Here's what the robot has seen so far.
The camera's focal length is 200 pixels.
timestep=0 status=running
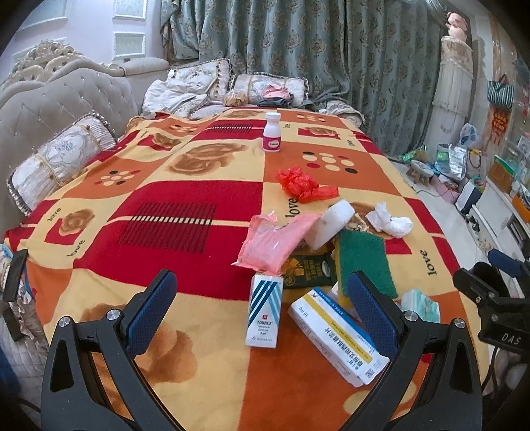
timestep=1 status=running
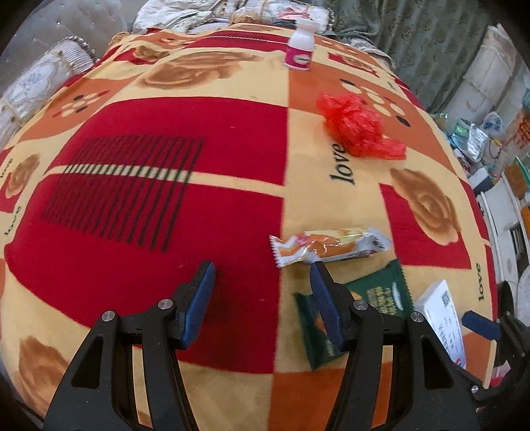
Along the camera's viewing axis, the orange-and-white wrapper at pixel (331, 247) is 5 inches out.
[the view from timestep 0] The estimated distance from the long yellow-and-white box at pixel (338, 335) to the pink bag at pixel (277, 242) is 5 inches.
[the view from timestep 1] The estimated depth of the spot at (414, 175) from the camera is 8 inches.
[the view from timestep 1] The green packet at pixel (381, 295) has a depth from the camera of 5 inches.
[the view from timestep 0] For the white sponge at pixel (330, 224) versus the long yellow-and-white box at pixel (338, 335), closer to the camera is the long yellow-and-white box.
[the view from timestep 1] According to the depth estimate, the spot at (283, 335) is 4 inches from the camera.
